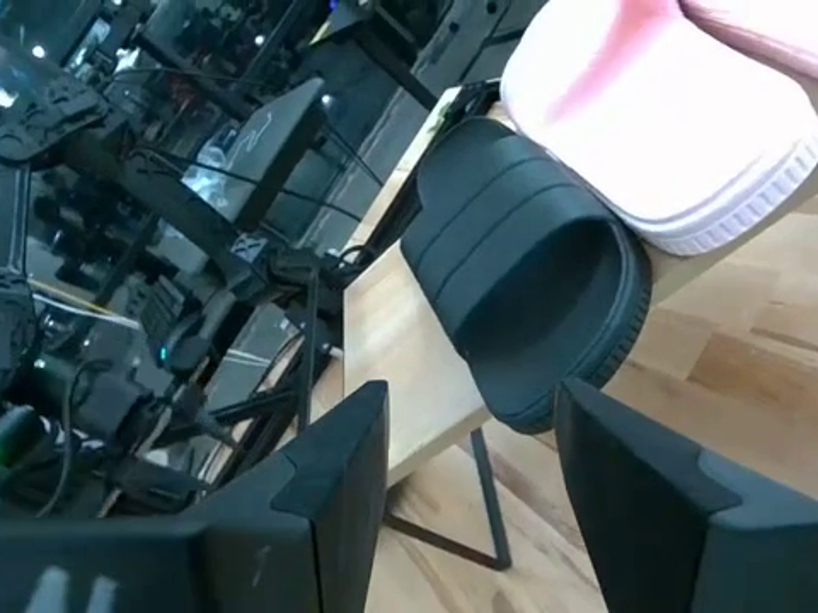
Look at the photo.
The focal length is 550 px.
Tell me how far the end effector's fingertips are from the ribbed matte black slide seen at 527,261. Report lengths in cm.
Answer:
13.8
Which way to the pink slide seen at 679,125 from the tool tip, left or right?
Answer:
right
camera to the pink slide seen at 679,125 distance pls
Report lengths in cm.
Answer:
23.1
